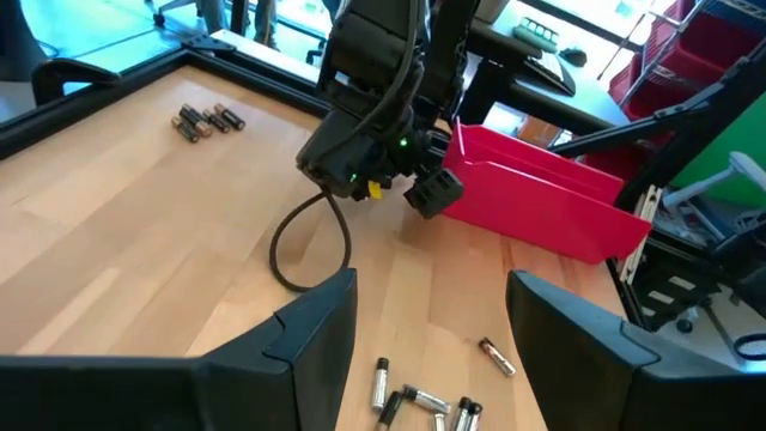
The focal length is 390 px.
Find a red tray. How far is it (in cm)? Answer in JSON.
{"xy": [539, 198], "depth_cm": 48.3}
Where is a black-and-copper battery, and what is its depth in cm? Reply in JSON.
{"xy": [222, 109], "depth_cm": 51.6}
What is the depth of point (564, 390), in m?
0.075
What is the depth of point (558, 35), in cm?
90.3
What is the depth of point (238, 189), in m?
0.431
